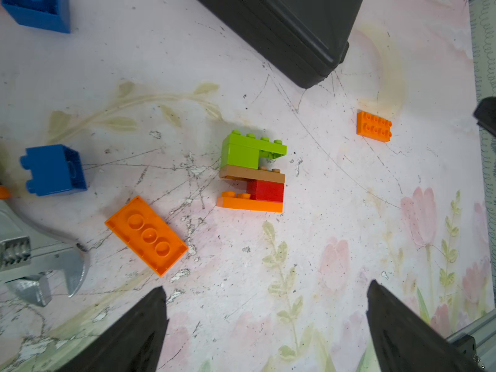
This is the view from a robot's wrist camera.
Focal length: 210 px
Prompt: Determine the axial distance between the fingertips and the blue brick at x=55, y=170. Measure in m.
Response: Close to 0.070 m.

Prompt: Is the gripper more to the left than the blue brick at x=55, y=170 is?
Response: No

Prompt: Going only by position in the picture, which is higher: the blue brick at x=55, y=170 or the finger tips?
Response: In the picture, the blue brick at x=55, y=170 appears higher than the finger tips.

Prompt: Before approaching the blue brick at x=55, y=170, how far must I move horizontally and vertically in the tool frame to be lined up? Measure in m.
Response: Go 0.148 m left and 0.029 m up.

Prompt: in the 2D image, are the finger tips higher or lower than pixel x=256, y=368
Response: The finger tips are higher in the 2D image.

